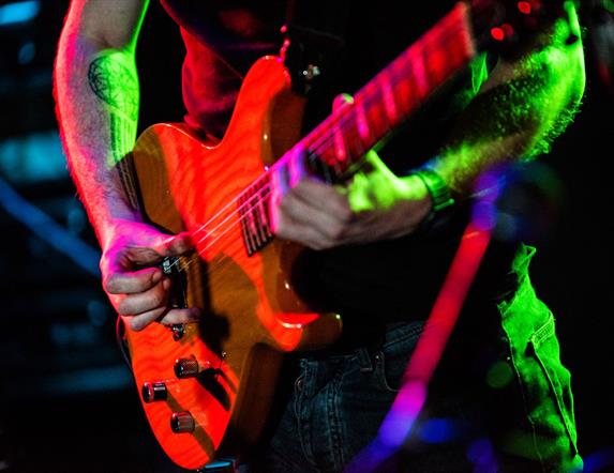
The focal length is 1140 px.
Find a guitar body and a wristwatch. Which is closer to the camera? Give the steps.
Guitar body: at (222, 278), depth: about 134.7 cm
Wristwatch: at (435, 191), depth: about 114.9 cm
Compare the depths: 114.9 < 134.7
Closer to the camera: wristwatch
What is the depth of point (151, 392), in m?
1.45
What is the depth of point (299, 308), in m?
1.23
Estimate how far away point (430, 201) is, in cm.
114.7
